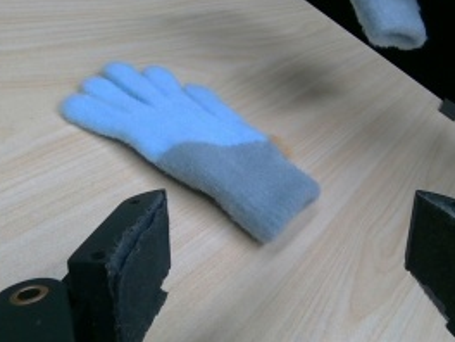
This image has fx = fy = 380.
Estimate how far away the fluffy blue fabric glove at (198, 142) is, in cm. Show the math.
Actual size ≈ 13.2 cm
Edges: (94, 76), (302, 208)
Size in the image = sqrt((302 - 94)^2 + (208 - 76)^2) = 246 px
Distance from the camera = focal length * actual size / size in the image = 380 * 13.2 / 246 = 20.4 cm
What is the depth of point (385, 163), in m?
0.280
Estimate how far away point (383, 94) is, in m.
0.370
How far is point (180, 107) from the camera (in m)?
0.207
